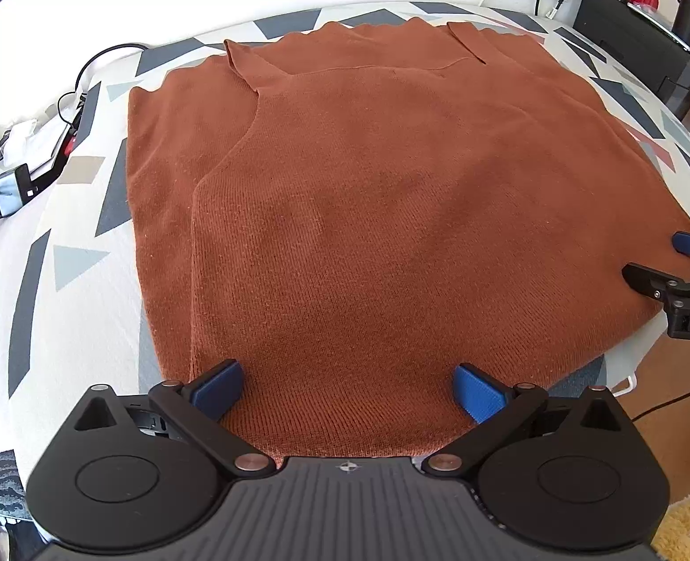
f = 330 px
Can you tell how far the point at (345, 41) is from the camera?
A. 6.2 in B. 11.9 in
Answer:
B
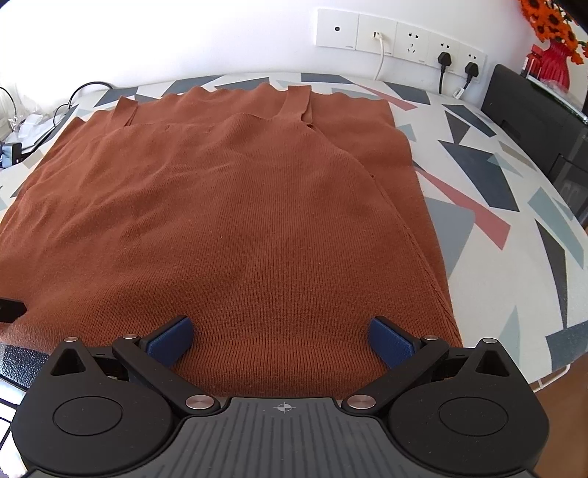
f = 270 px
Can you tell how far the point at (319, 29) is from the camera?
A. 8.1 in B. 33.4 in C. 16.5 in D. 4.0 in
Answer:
C
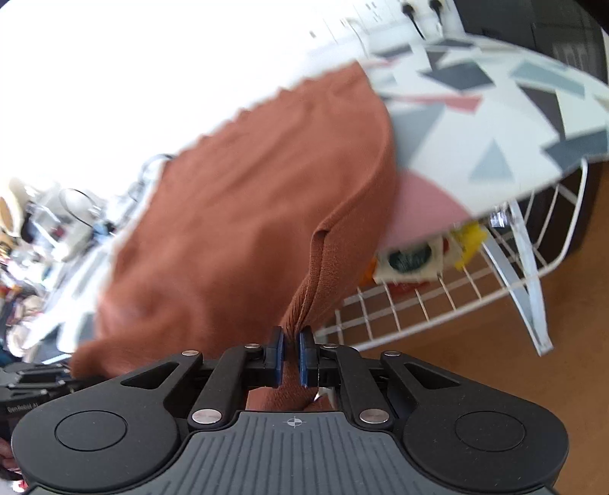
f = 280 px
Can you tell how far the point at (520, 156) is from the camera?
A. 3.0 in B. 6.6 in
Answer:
B
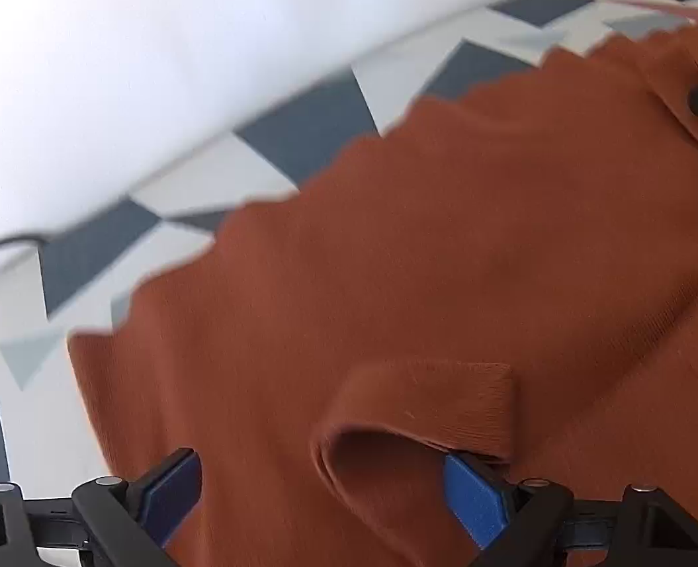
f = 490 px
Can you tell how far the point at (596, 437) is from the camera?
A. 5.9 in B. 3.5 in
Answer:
A
